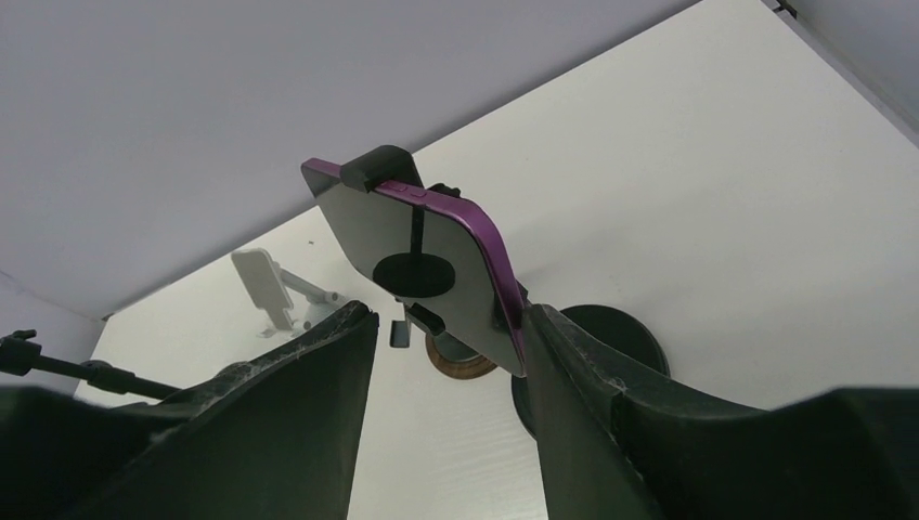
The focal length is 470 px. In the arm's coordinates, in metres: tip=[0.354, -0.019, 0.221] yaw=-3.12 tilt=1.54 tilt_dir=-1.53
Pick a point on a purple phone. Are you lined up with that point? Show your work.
Purple phone: at (369, 217)
Going straight down, the gripper lands at: (483, 344)
Error right in the image ~ -0.031 m
Error up in the image ~ 0.050 m
Image right, in the arm's axes = (cos(yaw), sin(yaw)) = (cos(-3.12), sin(-3.12)) = (-1.000, -0.022)
Image up, in the arm's axes = (-sin(yaw), cos(yaw)) = (0.022, -1.000)
Move = error right * image right + error up * image up = -0.031 * (-1.000, -0.022) + 0.050 * (0.022, -1.000) = (0.032, -0.049) m
New position = tip + move = (0.354, -0.019) + (0.032, -0.049) = (0.386, -0.068) m
Length of the move = sqrt(0.032**2 + (-0.049)**2) = 0.059 m
Lined up (within 0.02 m)? 0.059 >= 0.02, so no
